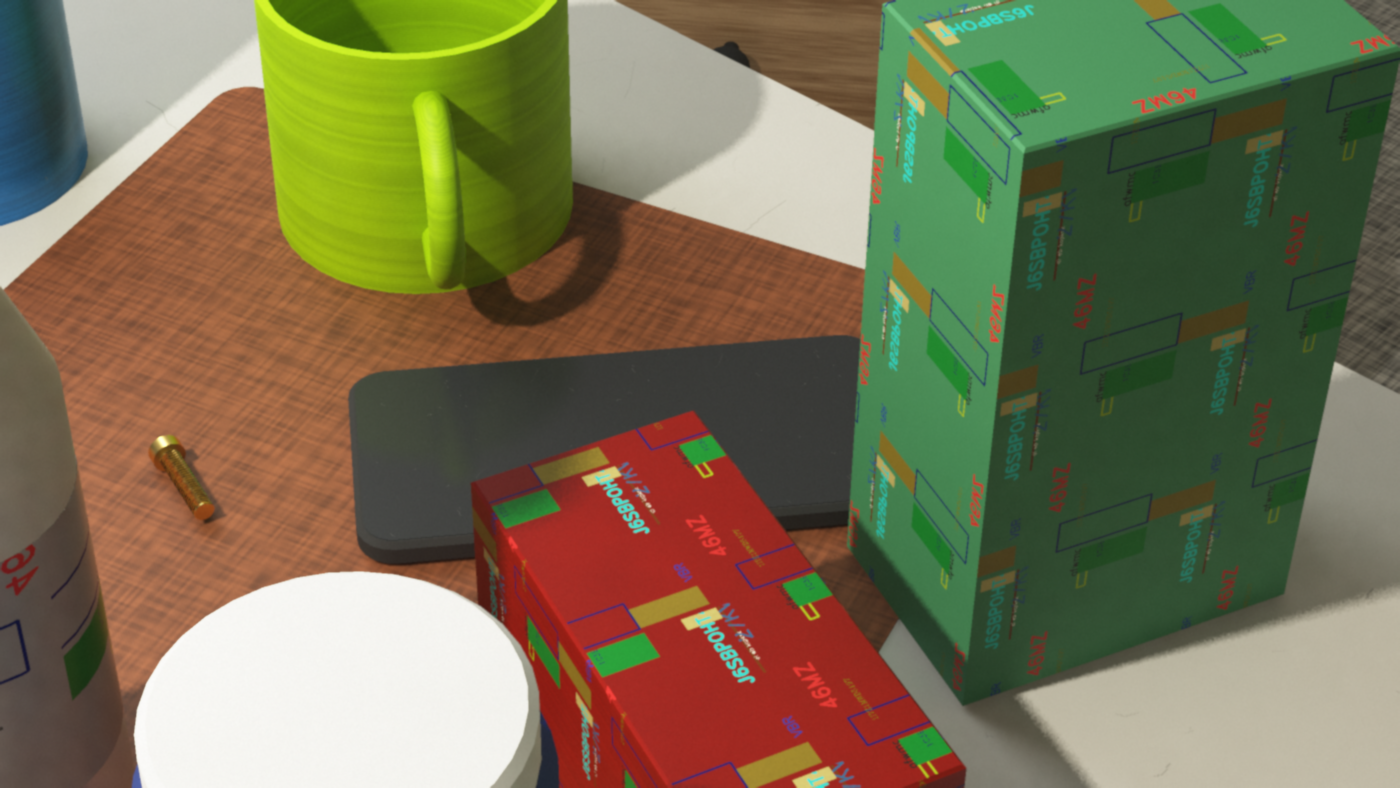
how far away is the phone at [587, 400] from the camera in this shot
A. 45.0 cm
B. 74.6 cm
B.
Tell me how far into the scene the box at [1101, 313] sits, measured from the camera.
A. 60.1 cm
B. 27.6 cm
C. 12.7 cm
A.
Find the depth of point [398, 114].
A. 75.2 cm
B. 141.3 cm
A.
